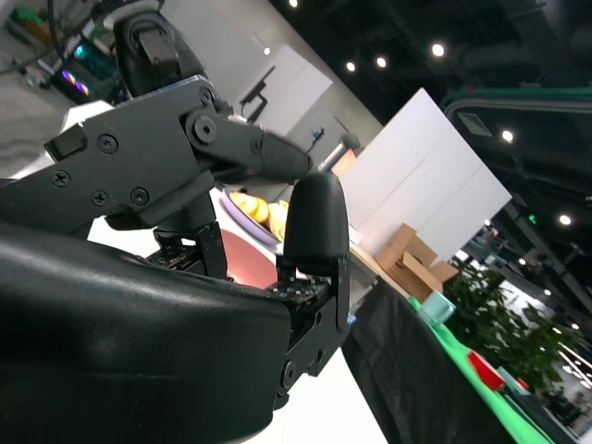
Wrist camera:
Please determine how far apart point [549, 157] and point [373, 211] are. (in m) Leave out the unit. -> 2.29
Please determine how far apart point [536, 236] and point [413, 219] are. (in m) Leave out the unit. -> 3.10
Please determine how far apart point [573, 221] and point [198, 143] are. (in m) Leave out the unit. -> 4.99
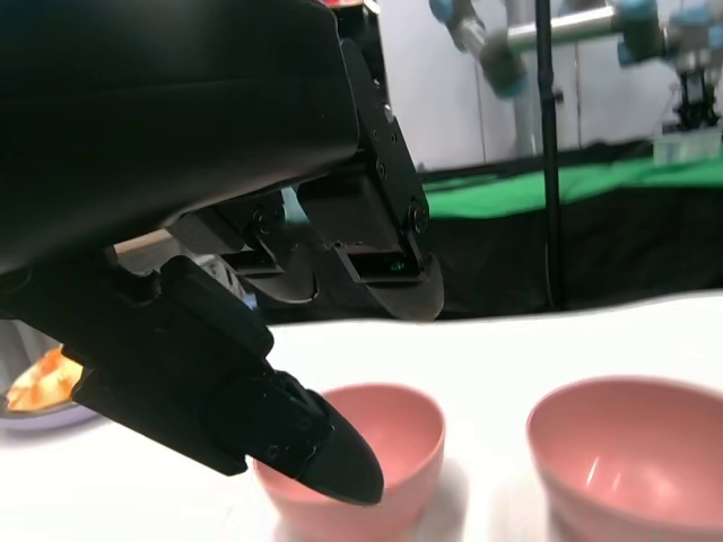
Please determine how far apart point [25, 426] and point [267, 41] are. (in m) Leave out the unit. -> 0.56
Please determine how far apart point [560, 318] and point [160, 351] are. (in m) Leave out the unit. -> 0.52
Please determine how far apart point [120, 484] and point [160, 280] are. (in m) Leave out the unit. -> 0.36
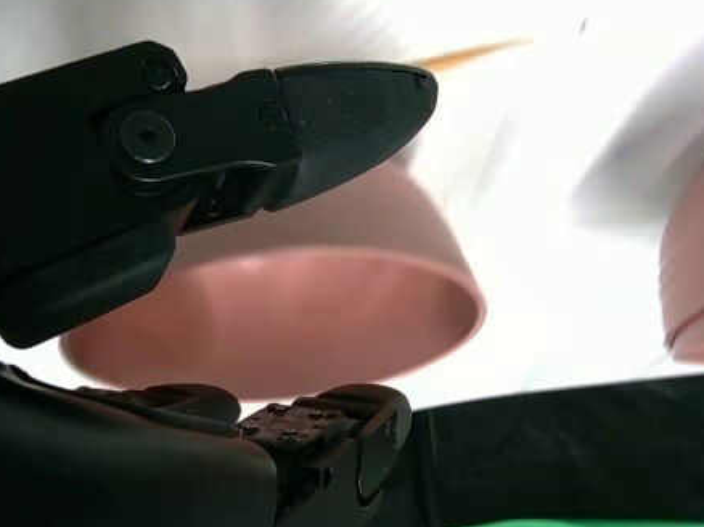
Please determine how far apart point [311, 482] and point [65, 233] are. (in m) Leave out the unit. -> 0.07
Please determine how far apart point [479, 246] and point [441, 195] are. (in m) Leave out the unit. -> 0.05
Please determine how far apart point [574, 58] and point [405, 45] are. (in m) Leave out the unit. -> 0.05
